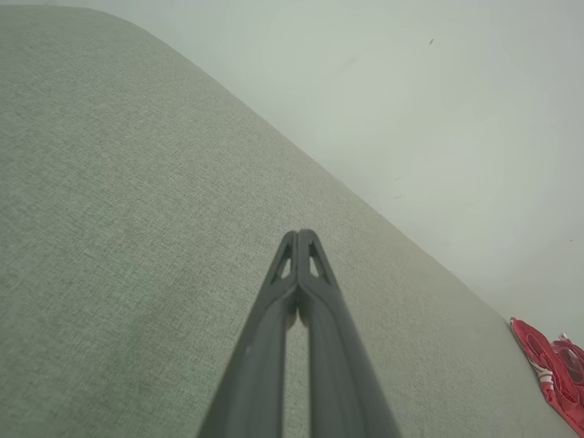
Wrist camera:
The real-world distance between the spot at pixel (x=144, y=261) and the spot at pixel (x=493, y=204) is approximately 28 in.
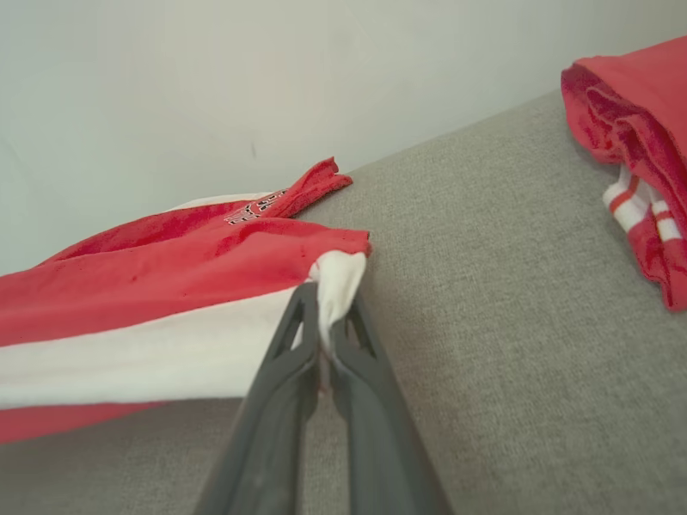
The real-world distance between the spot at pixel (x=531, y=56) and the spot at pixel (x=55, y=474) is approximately 20 in.
